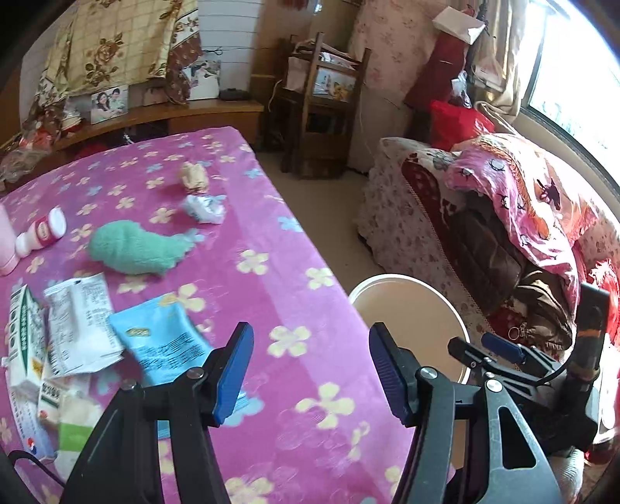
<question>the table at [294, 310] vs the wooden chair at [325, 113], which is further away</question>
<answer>wooden chair</answer>
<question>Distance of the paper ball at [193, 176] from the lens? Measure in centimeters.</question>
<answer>32.3</answer>
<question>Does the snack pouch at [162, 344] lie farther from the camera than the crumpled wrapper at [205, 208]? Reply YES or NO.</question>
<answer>NO.</answer>
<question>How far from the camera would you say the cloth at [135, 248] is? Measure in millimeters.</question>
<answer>206</answer>
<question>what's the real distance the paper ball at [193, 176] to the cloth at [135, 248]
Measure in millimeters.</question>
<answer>168</answer>
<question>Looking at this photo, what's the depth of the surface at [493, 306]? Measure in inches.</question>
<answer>18.7</answer>
